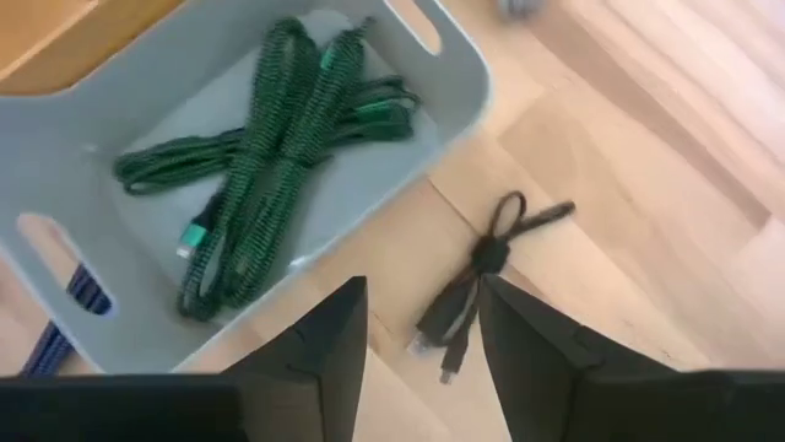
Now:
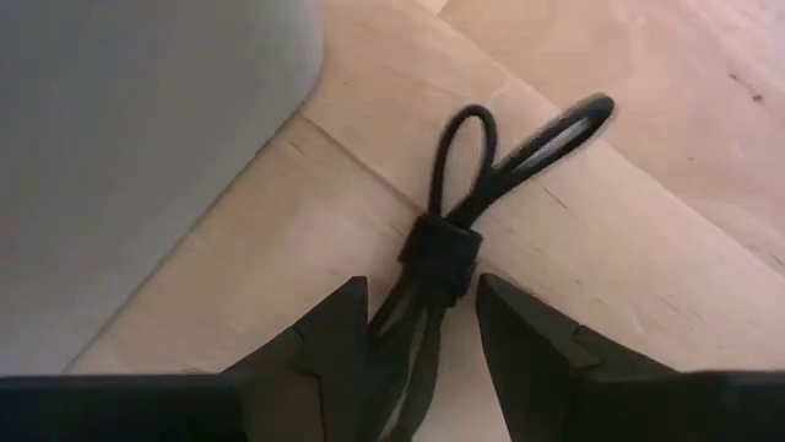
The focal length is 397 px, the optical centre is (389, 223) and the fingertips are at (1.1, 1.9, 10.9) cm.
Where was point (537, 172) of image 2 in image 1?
[539, 225]
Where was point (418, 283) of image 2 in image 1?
[479, 265]
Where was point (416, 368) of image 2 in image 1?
[472, 306]
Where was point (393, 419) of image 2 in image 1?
[456, 324]
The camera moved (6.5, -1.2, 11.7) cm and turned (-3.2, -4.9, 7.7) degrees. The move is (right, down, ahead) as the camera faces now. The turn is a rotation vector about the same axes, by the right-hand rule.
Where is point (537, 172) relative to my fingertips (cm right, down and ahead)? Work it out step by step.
In image 1: (539, 225)
Lens distortion: small, but there's too little parallax to triangulate reliably
Depth ≈ 10.7 cm
Right of the camera = (x - centre x) · depth / focal length = (537 - 389) · 10.7 / 397 = 4.0 cm
Down from the camera = (y - centre y) · depth / focal length = (172 - 223) · 10.7 / 397 = -1.4 cm
From the fingertips = (right, down, depth) - fingertips = (4.0, -1.4, 10.7) - (1.1, 1.9, 10.9) = (2.9, -3.3, -0.2) cm
Between the fingers? no
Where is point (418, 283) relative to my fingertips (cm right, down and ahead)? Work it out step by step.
In image 1: (479, 265)
Lens distortion: small
Without the rotation = (479, 265) rotated by (3.2, 4.9, -7.7) degrees = (518, 228)
Disparity in x = 518 - 418 = 100 px
Pixels from centre = 518 - 389 = 129 px
Depth = (focal length · move right - pixels from centre · move ahead) / disparity = (397 · 6.5 - 129 · 11.7) / 100 = (2580.5 - 1509.3) / 100 = 1071.2 / 100 = 10.7 cm
Right of the camera = (x - centre x) · depth / focal length = (418 - 389) · 10.7 / 397 = 0.8 cm
Down from the camera = (y - centre y) · depth / focal length = (283 - 223) · 10.7 / 397 = 1.6 cm
From the fingertips = (right, down, depth) - fingertips = (0.8, 1.6, 10.7) - (1.1, 1.9, 10.9) = (-0.3, -0.3, -0.2) cm
Between the fingers? yes
